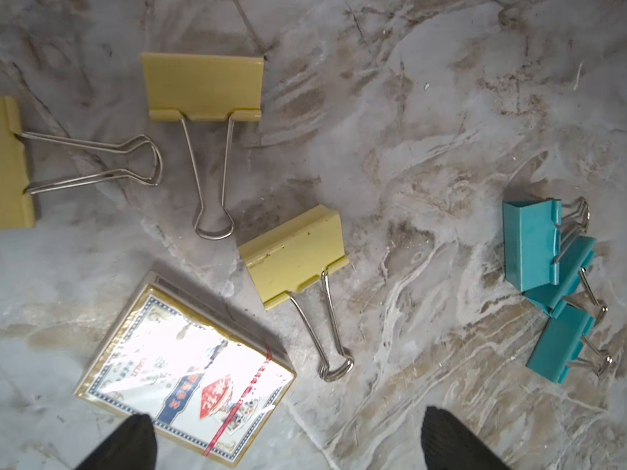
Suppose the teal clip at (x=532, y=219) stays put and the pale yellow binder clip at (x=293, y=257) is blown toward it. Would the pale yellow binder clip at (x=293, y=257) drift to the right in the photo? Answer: yes
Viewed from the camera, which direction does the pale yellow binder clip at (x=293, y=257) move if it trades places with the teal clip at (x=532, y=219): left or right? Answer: right
